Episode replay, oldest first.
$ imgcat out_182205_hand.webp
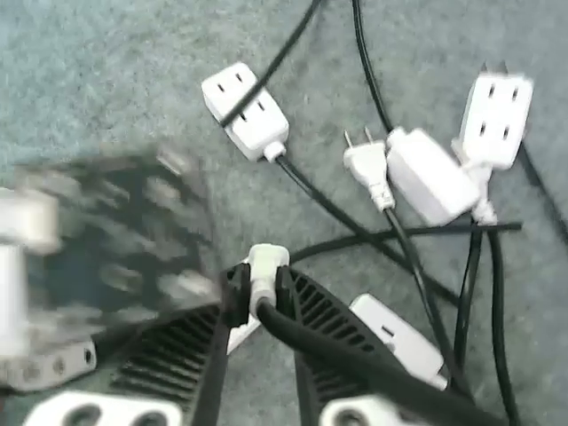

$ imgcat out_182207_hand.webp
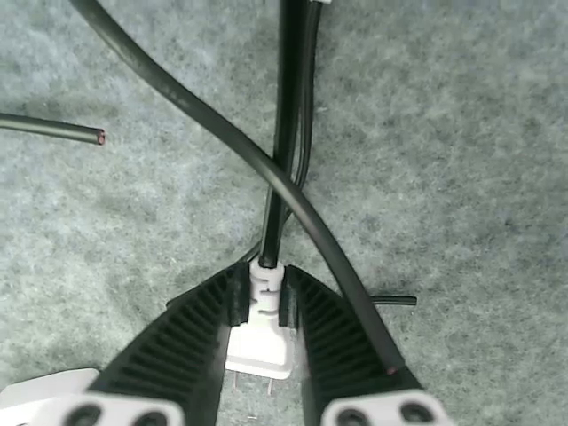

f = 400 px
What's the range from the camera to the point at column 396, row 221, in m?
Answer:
0.145 metres
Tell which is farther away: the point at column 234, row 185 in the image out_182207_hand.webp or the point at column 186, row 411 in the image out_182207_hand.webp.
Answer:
the point at column 234, row 185 in the image out_182207_hand.webp
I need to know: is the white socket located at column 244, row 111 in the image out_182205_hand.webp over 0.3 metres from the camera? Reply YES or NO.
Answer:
NO
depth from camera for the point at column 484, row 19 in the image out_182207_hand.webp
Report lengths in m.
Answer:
0.124 metres
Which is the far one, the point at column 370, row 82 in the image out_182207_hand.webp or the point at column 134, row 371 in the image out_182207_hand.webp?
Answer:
the point at column 370, row 82 in the image out_182207_hand.webp
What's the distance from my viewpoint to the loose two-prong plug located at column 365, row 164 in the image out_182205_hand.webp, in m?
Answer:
0.220 metres
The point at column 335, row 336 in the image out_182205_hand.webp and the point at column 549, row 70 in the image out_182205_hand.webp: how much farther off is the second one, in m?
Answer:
0.157 metres
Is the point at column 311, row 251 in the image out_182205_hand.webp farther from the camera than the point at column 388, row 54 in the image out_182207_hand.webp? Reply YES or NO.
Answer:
YES
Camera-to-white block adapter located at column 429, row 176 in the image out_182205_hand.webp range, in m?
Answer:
0.207 metres
